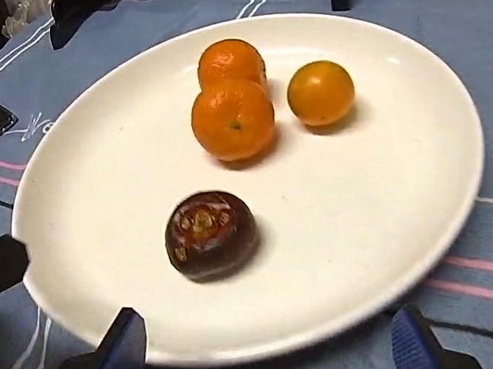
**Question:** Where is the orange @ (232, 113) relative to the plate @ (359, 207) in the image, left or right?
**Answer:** left

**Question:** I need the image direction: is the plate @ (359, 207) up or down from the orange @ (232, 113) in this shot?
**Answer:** down

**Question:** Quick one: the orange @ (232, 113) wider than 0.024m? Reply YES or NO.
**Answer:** YES

